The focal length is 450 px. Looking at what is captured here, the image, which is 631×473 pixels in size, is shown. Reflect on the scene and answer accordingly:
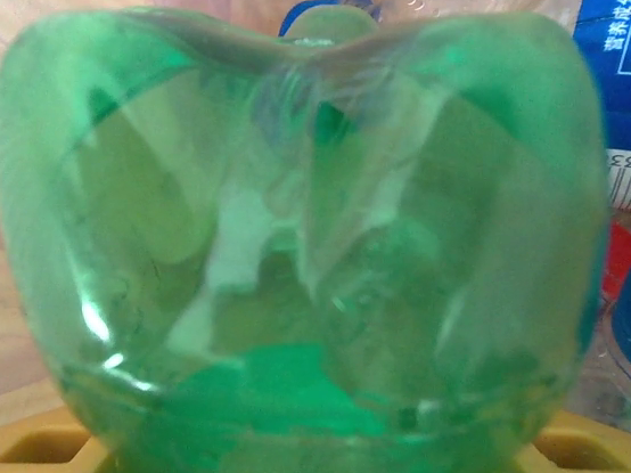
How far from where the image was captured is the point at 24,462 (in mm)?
65

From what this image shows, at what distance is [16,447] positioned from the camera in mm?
65

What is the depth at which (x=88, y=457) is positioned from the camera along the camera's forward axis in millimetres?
63

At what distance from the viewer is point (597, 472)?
0.060 m

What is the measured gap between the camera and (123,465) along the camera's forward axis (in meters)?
0.064

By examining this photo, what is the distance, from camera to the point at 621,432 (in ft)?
0.231

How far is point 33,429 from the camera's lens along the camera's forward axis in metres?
0.070

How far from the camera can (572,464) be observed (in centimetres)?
7.1
